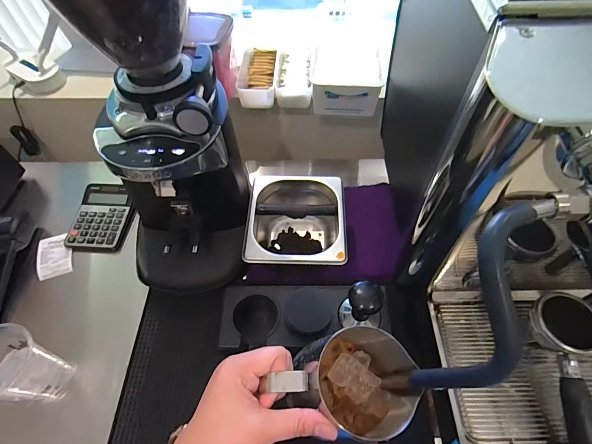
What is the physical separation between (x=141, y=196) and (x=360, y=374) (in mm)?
455

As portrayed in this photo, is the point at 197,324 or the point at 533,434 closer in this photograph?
the point at 533,434

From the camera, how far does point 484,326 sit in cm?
44.8

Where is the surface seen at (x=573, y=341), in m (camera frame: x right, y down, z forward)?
(0.309, 0.133, 0.381)

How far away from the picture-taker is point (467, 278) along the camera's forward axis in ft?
1.386

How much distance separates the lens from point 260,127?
79.3 cm

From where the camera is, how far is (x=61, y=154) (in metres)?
0.887

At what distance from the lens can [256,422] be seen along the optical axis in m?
0.249

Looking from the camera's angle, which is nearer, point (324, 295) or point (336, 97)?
point (324, 295)

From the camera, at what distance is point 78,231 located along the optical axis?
66.1 cm

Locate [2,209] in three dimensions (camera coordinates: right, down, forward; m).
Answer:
(-0.608, -0.026, 0.710)

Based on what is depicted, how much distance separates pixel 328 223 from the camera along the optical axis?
662mm

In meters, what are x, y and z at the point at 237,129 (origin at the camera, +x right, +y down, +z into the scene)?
(-0.132, -0.210, 0.780)

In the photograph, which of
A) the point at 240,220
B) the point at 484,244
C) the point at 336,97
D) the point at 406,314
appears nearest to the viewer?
the point at 484,244

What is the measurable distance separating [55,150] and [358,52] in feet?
2.585

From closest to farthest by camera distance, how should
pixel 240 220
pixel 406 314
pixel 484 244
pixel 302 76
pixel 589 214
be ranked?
1. pixel 484 244
2. pixel 589 214
3. pixel 406 314
4. pixel 240 220
5. pixel 302 76

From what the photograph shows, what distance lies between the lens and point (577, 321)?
0.387 m

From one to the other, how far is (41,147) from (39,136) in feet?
0.091

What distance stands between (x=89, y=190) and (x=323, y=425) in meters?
0.670

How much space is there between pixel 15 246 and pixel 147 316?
0.288 meters

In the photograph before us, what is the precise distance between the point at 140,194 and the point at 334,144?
1.533 ft

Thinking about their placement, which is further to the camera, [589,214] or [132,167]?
[132,167]

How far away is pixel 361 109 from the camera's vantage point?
2.254ft
